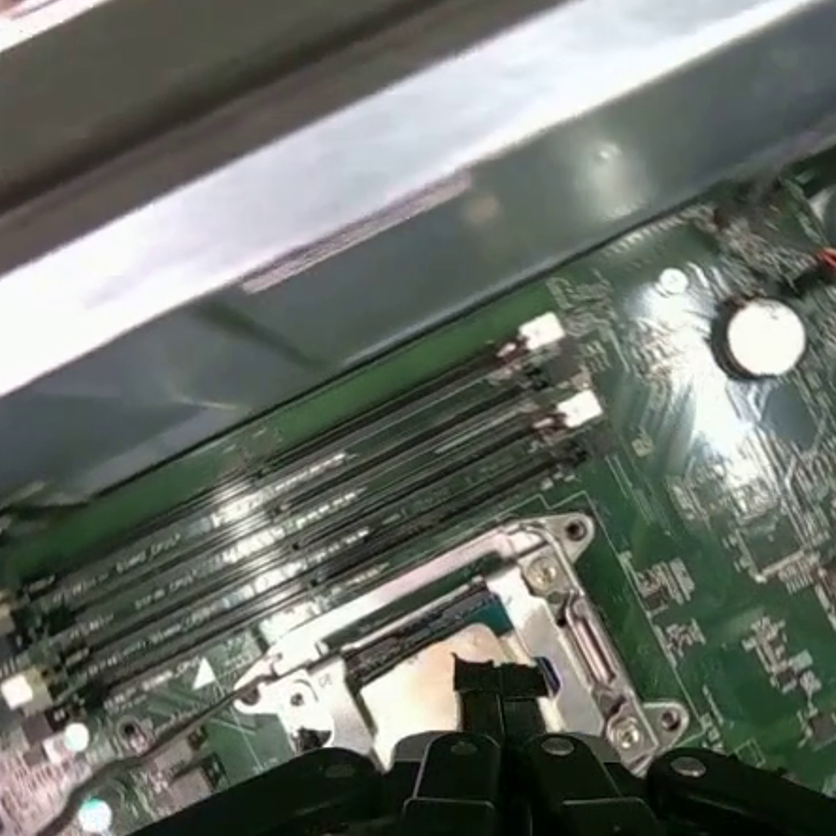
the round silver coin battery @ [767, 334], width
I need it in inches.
~0.9 in.
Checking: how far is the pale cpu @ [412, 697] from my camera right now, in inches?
~7.5 in.
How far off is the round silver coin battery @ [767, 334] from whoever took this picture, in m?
~0.195 m.
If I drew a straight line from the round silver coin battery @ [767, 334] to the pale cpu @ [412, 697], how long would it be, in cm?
~13.1 cm.
